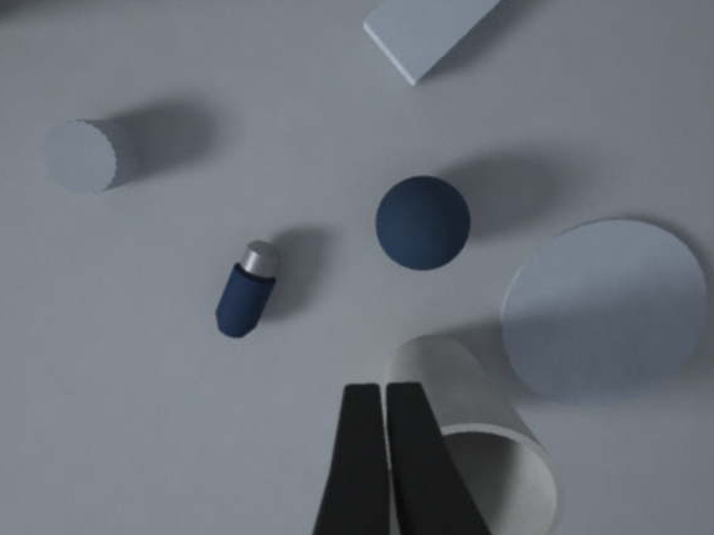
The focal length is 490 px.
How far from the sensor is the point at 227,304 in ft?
0.716

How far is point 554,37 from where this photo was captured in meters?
0.202

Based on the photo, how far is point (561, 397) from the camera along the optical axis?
0.247 metres

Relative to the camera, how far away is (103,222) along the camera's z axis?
227mm

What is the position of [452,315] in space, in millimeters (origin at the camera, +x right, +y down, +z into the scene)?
(47, 24, 239)

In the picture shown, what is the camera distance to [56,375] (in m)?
0.251

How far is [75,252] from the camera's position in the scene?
23.1 cm

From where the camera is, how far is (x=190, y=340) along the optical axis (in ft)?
0.802

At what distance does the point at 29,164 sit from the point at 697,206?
0.304 meters

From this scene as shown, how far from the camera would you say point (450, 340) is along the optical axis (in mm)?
236

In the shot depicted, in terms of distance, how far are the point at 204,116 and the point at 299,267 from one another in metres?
0.079

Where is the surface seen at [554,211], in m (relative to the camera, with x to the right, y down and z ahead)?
(0.091, -0.026, 0.223)

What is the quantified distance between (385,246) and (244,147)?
0.078 metres

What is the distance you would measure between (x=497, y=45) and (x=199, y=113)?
0.130 m

